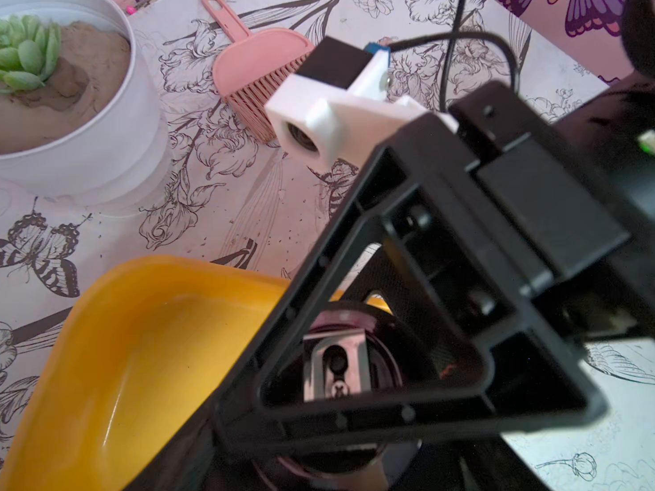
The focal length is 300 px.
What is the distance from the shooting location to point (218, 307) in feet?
0.828

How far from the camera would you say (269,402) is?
8.1cm

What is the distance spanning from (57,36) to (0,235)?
16.9 centimetres

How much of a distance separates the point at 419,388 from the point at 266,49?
1.154 ft

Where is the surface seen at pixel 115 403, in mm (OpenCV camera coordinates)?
(-153, 107, 228)

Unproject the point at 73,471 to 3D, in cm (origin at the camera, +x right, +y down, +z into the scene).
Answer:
(-16.1, 13.4, 20.1)

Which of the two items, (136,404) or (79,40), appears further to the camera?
(136,404)

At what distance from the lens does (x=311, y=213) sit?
0.283m

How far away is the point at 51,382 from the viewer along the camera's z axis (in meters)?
0.177

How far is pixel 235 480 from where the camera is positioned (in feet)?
0.218

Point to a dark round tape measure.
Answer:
(332, 366)

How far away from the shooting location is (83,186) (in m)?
0.200

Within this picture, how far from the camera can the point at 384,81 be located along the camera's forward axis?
0.121 metres

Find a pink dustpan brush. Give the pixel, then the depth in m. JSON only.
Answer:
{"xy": [259, 68], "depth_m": 0.312}

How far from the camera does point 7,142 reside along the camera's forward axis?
17.3 cm

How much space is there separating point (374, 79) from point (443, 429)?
0.111 m

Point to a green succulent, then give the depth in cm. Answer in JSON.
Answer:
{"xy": [31, 57], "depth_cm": 16.8}

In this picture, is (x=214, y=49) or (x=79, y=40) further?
(x=214, y=49)

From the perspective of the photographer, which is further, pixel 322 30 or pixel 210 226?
pixel 322 30

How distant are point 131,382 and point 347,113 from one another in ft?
0.797
